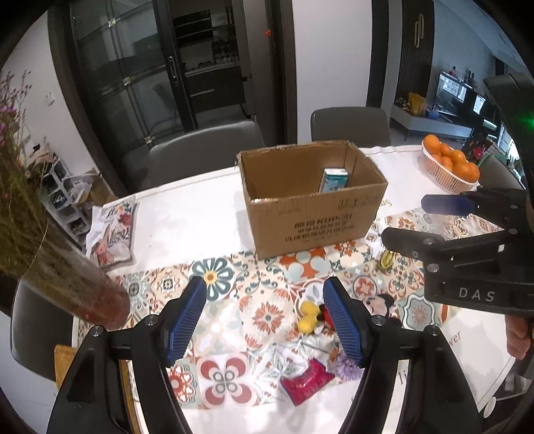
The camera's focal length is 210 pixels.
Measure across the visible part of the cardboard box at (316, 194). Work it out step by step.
Real span ~ 20.1 cm
Endpoints: (307, 144), (326, 245)
Span in the image = sqrt((326 - 307)**2 + (245 - 144)**2) = 103 px
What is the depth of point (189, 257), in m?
0.41
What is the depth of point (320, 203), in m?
0.29
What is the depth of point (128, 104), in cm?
101.2
